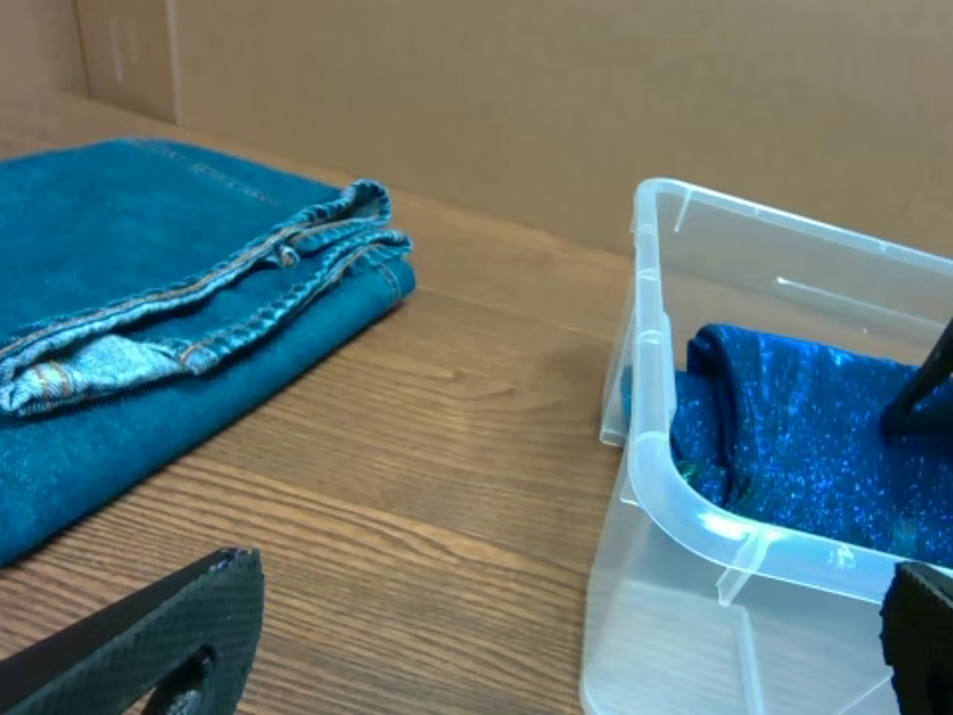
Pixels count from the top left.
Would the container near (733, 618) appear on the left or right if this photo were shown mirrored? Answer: left
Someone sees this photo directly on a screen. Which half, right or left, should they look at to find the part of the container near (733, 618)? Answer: right
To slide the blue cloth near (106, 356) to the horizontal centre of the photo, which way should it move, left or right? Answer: right
